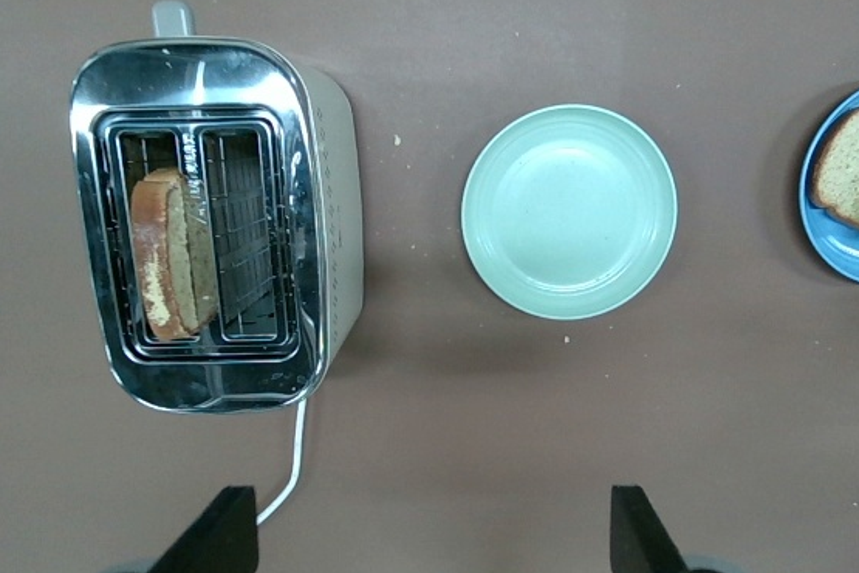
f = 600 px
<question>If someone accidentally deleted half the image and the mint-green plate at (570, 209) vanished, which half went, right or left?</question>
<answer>Right</answer>
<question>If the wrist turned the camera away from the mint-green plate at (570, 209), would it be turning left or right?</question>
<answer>Left</answer>
